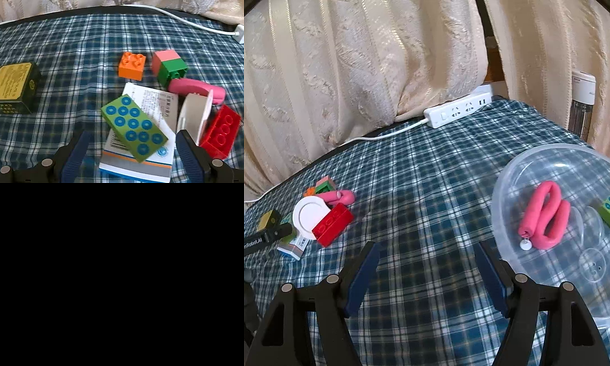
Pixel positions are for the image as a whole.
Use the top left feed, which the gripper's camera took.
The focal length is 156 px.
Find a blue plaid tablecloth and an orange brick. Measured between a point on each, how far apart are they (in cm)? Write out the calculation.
Blue plaid tablecloth: at (55, 60), depth: about 22.4 cm
Orange brick: at (132, 65), depth: about 20.1 cm
Gap in the image plane: about 12.3 cm
Depth gap = 22.4 - 20.1 = 2.3 cm
Distance = sqrt(gap in the image plane^2 + depth gap^2) = sqrt(12.3^2 + 2.3^2) = 12.5 cm
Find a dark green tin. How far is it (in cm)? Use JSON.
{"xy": [13, 88], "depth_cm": 14.9}
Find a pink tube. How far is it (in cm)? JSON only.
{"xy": [196, 89], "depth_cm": 16.9}
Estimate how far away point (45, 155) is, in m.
0.134
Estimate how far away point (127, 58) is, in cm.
20.3
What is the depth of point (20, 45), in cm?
24.4
